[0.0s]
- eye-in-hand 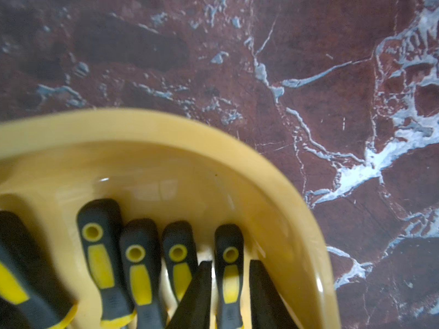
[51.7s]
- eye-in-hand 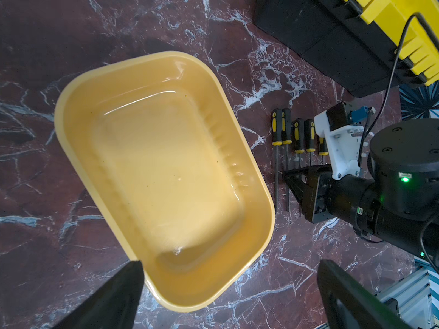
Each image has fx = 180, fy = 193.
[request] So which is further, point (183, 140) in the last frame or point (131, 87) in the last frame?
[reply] point (183, 140) in the last frame
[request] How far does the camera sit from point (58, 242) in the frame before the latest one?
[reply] 0.097 m
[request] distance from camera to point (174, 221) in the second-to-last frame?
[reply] 0.101 m
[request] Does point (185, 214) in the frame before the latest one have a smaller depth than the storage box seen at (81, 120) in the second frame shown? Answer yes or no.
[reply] yes
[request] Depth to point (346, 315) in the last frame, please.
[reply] 0.075 m
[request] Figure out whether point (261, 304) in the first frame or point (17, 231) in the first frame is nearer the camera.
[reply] point (261, 304) in the first frame
